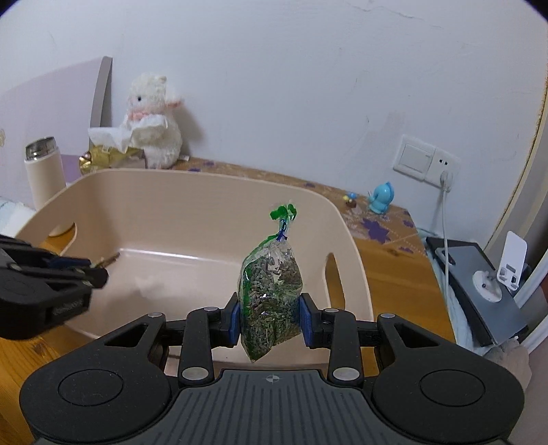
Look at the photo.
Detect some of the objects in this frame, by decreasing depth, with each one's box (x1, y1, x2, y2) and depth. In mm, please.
blue toy figurine: [369, 182, 394, 214], 503 mm
white charging cable: [440, 170, 453, 297], 498 mm
white wall socket: [424, 148, 461, 188], 495 mm
white plush toy: [88, 74, 182, 169], 454 mm
beige plastic bin: [18, 169, 373, 368], 314 mm

